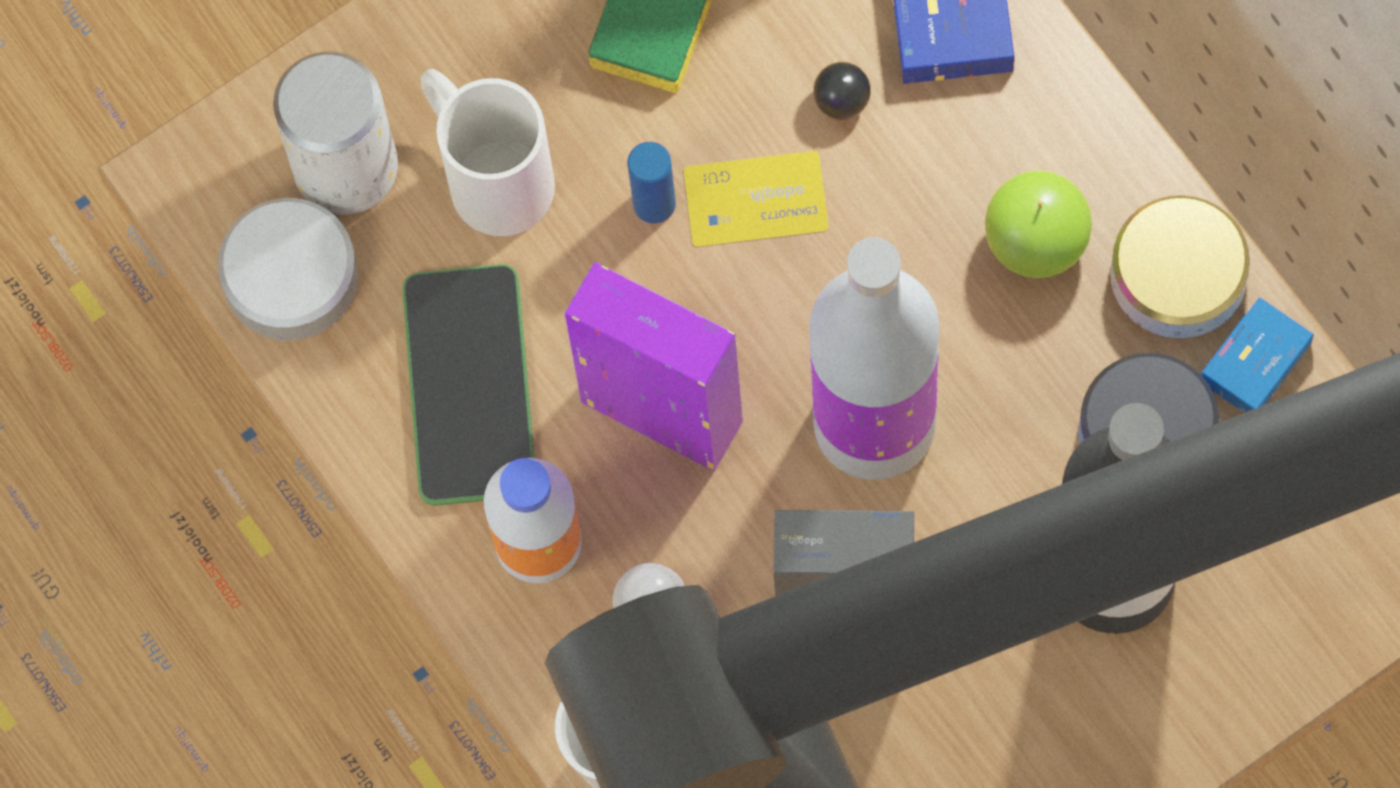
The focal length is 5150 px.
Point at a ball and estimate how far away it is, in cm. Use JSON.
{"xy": [842, 90], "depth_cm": 322.3}
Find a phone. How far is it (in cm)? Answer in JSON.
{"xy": [466, 379], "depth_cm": 320.3}
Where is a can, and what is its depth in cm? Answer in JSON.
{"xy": [1180, 266], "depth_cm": 318.1}
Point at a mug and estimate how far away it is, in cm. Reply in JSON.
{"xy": [492, 152], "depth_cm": 325.2}
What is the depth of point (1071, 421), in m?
3.19
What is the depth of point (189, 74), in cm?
404.6
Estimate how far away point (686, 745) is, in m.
2.55
